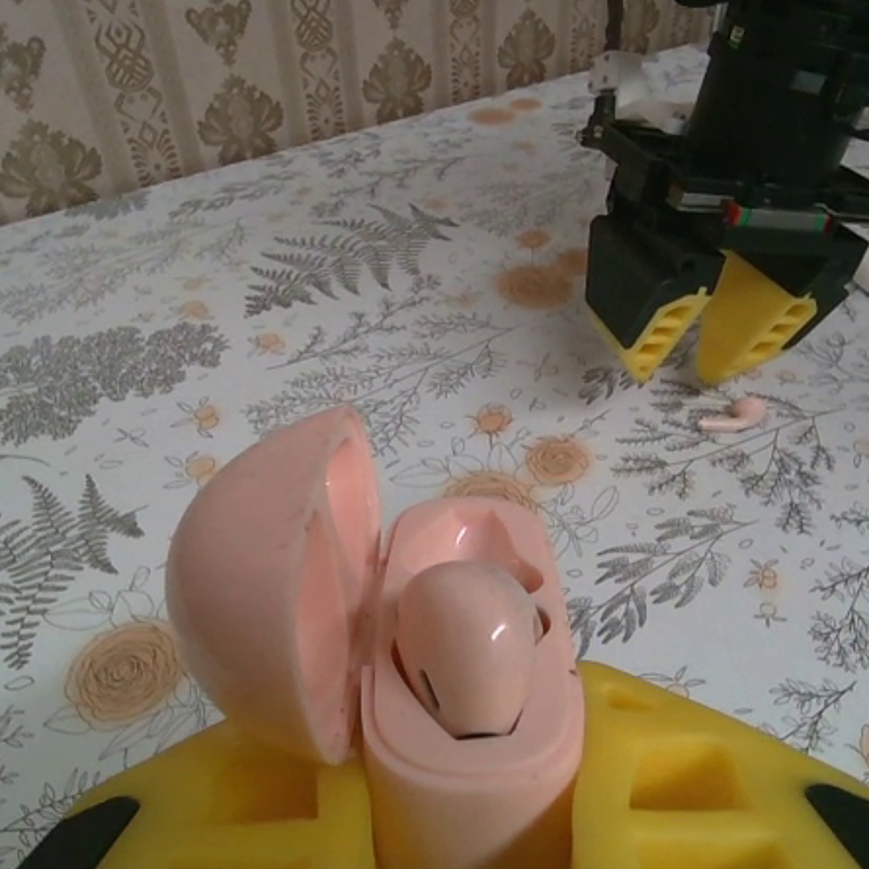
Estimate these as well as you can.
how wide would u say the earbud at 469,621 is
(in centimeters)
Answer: Close to 1.3 cm.
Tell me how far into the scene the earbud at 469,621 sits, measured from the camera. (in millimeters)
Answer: Depth: 65 mm.
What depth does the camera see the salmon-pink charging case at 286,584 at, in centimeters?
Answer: Looks like 6.3 cm.
